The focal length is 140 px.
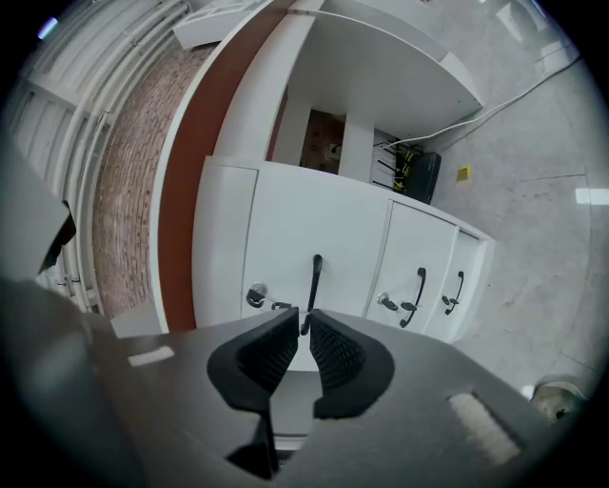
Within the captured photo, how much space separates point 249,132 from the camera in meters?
0.164

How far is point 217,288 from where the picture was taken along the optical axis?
169mm

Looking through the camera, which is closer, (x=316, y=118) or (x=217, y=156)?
(x=217, y=156)

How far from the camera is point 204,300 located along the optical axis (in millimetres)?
162

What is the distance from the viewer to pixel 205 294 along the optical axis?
16.3cm

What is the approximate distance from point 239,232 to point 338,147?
718mm

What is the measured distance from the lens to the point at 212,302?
168mm

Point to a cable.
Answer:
(535, 86)

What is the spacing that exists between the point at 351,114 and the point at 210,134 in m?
0.736

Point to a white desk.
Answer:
(399, 68)

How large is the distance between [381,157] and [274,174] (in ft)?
2.572

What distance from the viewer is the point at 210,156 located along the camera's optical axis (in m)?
0.155

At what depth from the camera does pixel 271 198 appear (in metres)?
0.171

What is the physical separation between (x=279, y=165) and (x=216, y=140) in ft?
0.333

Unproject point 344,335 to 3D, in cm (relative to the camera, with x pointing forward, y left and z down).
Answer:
(6.2, -2.0, 4.9)

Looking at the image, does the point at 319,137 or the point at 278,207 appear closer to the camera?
the point at 278,207

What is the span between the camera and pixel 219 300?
170mm

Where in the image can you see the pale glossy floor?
(533, 219)

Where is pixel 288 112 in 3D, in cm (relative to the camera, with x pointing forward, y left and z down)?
(59.4, 8.1, -64.1)

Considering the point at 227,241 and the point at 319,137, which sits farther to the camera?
the point at 319,137
